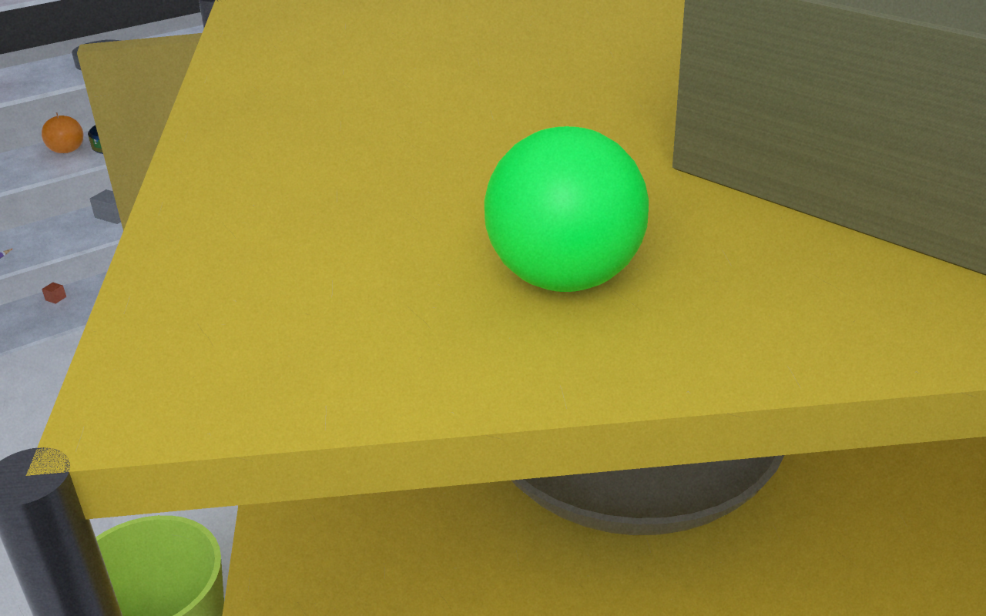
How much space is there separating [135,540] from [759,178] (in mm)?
387

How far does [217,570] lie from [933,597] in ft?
1.046

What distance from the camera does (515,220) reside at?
235 millimetres

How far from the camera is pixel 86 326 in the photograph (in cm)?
25.0

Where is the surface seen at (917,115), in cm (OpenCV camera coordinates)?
(10.3, -4.7, 25.1)

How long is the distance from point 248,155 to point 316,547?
161mm

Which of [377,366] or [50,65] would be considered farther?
[50,65]

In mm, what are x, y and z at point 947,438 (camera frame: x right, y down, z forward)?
(100, 29, 227)

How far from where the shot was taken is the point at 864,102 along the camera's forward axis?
25.9 cm

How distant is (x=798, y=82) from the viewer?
26.9 centimetres

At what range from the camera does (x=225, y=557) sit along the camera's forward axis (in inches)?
24.86

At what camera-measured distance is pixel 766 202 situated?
292 millimetres

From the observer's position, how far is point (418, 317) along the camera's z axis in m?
0.249

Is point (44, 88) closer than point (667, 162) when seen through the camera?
No

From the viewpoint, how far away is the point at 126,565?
0.534m

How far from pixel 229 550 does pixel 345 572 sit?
0.270m

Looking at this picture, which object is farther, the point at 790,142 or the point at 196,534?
the point at 196,534
